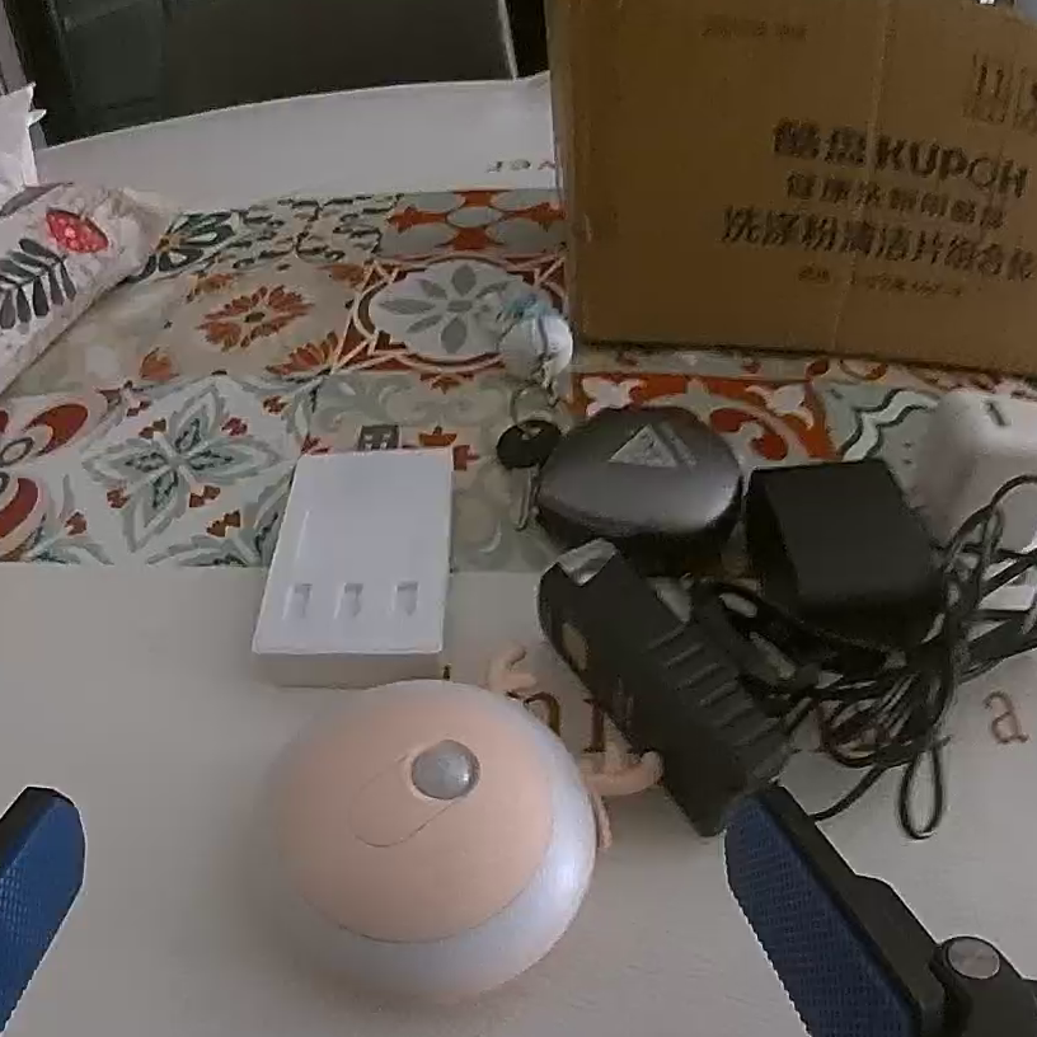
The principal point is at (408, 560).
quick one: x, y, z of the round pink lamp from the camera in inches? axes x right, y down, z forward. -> (0.2, 1.9, 5.4)
